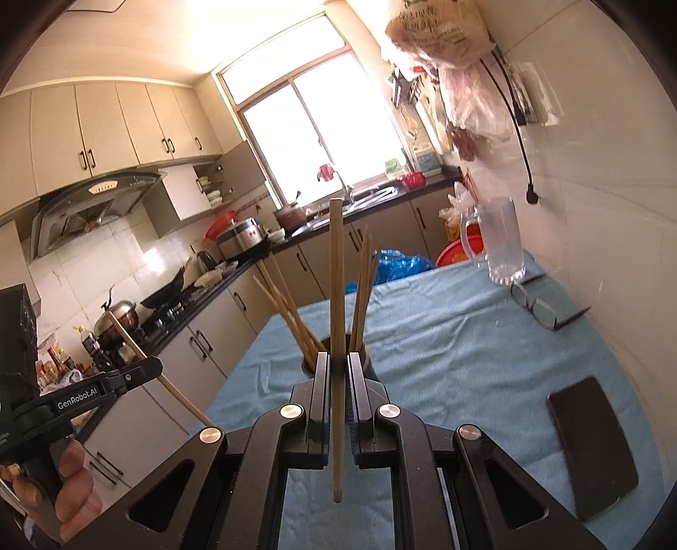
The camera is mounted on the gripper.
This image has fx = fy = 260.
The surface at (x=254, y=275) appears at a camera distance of 1.70 meters.
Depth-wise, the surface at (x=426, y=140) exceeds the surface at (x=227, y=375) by 0.23 meters.
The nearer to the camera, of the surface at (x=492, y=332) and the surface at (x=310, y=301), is the surface at (x=492, y=332).
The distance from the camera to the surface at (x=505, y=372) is 0.27 meters.
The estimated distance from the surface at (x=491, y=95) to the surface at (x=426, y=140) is 1.23 meters.
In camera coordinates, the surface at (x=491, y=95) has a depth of 0.41 meters.
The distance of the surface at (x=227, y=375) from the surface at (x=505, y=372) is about 1.30 meters.
